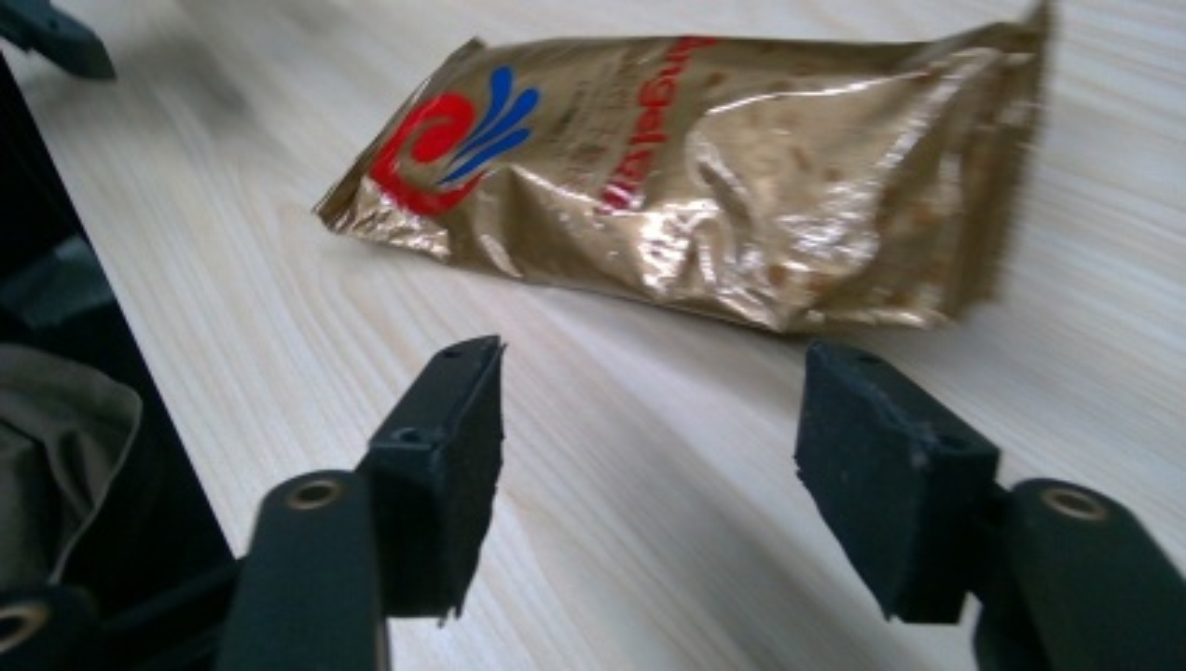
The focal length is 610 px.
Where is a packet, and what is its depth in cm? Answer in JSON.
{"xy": [714, 180], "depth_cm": 14.6}
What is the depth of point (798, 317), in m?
0.134
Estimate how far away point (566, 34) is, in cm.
23.7
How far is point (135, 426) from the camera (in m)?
0.290
